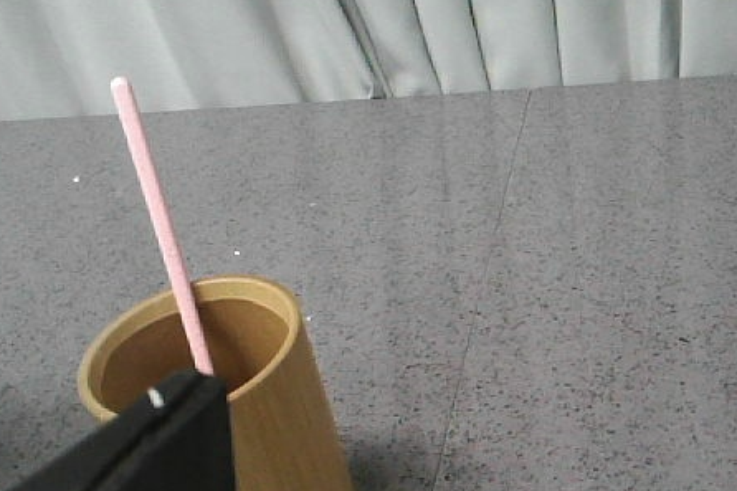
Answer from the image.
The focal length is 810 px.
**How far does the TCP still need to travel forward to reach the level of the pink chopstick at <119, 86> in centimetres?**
16.9

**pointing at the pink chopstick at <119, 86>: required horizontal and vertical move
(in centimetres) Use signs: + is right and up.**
-12.2, 1.0

